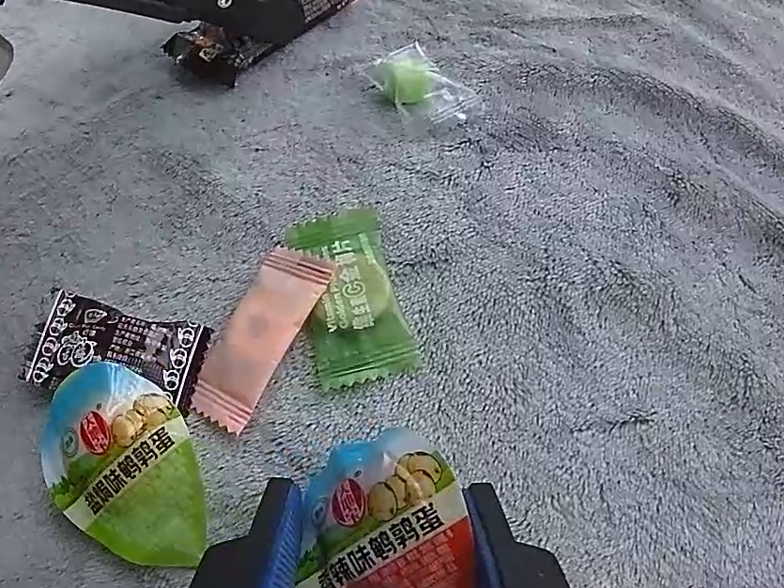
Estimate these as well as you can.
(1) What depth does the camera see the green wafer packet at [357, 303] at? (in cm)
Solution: Looks like 14.2 centimetres.
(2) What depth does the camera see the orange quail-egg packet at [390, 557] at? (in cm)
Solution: Looks like 10.0 centimetres.
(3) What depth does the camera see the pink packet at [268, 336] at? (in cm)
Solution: Looks like 14.0 centimetres.
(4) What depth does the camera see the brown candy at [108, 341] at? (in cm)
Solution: Looks like 13.9 centimetres.
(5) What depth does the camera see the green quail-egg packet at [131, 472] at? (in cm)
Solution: Looks like 11.7 centimetres.
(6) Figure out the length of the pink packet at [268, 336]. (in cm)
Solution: It measures roughly 4.8 centimetres.
